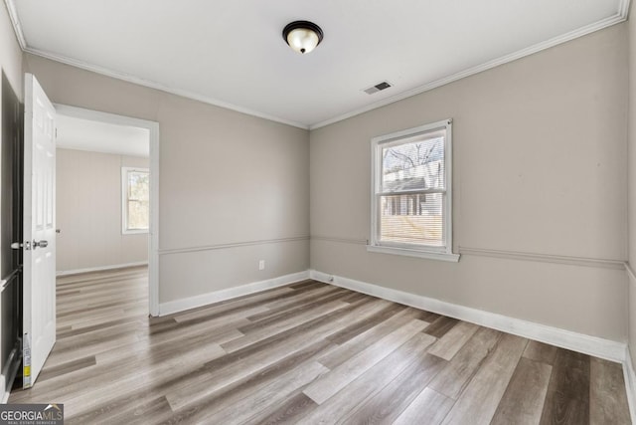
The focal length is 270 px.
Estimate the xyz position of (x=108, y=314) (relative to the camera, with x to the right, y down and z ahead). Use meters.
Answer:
(-2.42, 1.17, 3.18)

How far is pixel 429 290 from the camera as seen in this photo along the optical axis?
3150 mm

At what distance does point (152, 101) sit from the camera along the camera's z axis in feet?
10.1

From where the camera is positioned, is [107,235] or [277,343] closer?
[277,343]

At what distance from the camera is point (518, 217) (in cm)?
253

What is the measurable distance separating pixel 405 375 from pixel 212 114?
3.49 meters

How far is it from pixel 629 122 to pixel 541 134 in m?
0.52

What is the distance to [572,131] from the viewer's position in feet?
7.39

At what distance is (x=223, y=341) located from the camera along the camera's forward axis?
8.11 ft

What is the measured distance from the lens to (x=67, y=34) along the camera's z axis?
2223mm

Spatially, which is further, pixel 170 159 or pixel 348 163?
pixel 348 163

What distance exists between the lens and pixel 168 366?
2.08 meters

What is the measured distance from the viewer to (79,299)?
3736mm

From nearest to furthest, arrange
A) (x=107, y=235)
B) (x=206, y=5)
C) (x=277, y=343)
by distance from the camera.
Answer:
(x=206, y=5) → (x=277, y=343) → (x=107, y=235)

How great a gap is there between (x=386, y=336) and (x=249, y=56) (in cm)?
289

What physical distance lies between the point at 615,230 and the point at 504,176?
33.9 inches

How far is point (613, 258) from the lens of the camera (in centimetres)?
210

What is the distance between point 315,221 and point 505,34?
3247 mm

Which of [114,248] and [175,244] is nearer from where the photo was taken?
[175,244]

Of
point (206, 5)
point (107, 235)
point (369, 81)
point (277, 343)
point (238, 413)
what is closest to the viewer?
point (238, 413)

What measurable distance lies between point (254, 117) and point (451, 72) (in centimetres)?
255

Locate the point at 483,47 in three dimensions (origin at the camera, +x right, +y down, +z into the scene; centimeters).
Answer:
(146, -145, 242)

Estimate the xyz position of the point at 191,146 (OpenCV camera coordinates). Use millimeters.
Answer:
(-1546, -800, 3346)
